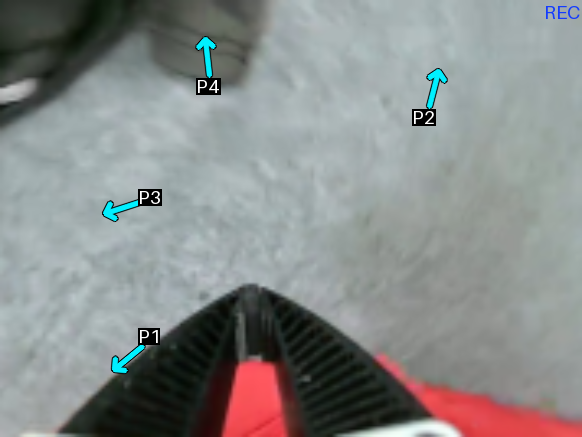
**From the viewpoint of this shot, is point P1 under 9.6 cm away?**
no

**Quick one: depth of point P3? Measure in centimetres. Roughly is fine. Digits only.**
21

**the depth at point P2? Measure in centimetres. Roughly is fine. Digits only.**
22

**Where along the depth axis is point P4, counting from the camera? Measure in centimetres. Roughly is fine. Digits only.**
20

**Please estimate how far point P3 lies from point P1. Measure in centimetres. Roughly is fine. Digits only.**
7

